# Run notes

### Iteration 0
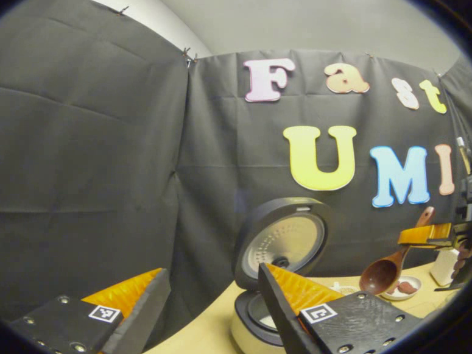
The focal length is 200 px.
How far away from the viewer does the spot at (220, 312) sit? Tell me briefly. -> The depth of the spot at (220, 312) is 45.6 centimeters.
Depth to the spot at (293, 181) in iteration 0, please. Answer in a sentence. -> The camera is separated from the spot at (293, 181) in iteration 0 by 83.1 centimeters.
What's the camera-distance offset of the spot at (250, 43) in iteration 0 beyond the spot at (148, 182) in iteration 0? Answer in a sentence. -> From the camera, the spot at (250, 43) in iteration 0 is more distant than the spot at (148, 182) in iteration 0 by 138.9 centimeters.

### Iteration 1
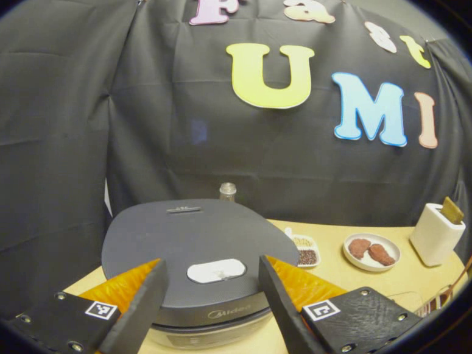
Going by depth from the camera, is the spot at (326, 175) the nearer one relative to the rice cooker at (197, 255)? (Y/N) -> N
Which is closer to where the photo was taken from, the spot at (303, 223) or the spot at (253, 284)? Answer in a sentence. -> Weighing the spot at (303, 223) against the spot at (253, 284) for camera distance, the nearer is the spot at (253, 284).
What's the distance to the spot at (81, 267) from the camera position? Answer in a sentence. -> The estimated depth of the spot at (81, 267) from the camera is 57.1 centimeters.
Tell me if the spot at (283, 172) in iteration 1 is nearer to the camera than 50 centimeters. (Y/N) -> N
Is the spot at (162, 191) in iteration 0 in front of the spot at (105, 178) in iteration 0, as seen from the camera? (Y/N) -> N
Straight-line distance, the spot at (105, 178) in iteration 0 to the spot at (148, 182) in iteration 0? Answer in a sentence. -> As the crow flies, the spot at (105, 178) in iteration 0 to the spot at (148, 182) in iteration 0 is 20.6 centimeters.
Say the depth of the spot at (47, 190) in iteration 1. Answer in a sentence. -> Along the camera's viewing axis, the spot at (47, 190) in iteration 1 is 45.7 centimeters out.
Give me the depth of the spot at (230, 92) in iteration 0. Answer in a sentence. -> In camera coordinates, the spot at (230, 92) in iteration 0 has a depth of 98.2 centimeters.
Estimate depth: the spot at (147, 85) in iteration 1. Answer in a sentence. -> The spot at (147, 85) in iteration 1 has a depth from the camera of 66.8 centimeters.
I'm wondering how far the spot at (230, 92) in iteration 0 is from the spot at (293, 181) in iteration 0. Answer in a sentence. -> A string stretched from the spot at (293, 181) in iteration 0 to the spot at (230, 92) in iteration 0 would measure 63.3 centimeters.
